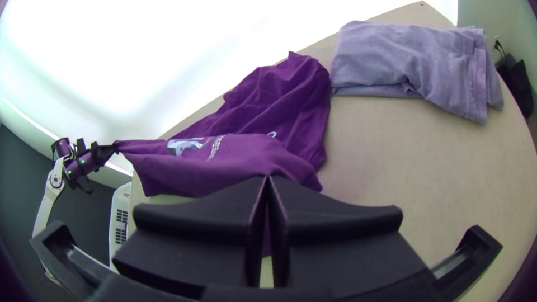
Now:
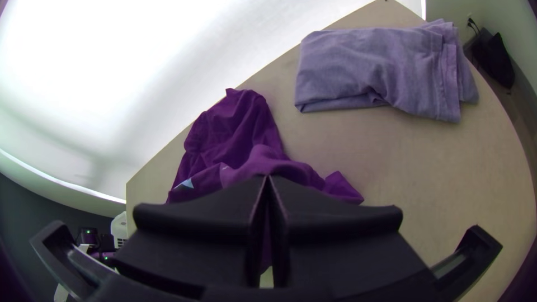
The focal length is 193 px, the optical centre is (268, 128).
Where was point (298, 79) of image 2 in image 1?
[334, 62]
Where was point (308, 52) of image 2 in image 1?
[346, 38]
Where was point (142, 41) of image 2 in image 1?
[180, 8]
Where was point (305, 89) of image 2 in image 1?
[340, 72]
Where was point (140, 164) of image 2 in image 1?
[154, 135]
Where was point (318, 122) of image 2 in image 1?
[350, 106]
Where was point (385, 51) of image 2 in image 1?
[420, 46]
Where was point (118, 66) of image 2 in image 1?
[151, 30]
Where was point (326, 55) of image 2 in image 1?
[364, 42]
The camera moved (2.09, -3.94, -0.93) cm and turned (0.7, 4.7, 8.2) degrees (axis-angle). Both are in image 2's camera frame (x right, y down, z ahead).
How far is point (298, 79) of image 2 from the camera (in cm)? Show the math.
Match in image 1: (334, 62)
Lens distortion: too large to triangulate
Depth by eye ≈ 33.6 cm
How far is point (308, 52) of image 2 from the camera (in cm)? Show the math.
Match in image 1: (346, 38)
Lens distortion: too large to triangulate
Depth by eye ≈ 32.2 cm
